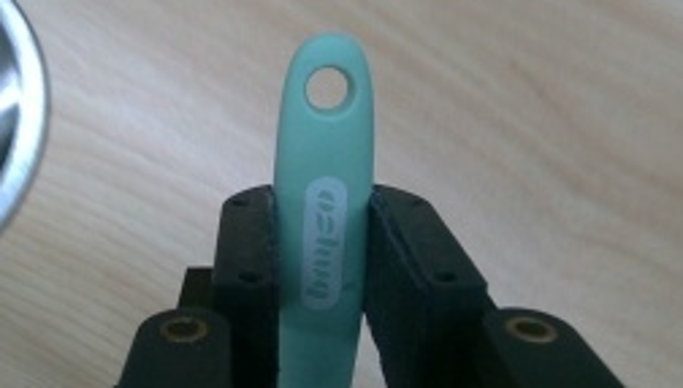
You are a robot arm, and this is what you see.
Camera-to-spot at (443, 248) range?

approximately 86 mm

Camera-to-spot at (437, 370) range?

approximately 79 mm

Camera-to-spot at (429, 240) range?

approximately 88 mm

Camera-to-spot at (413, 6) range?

approximately 234 mm

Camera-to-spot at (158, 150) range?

approximately 213 mm

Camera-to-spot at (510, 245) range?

approximately 224 mm

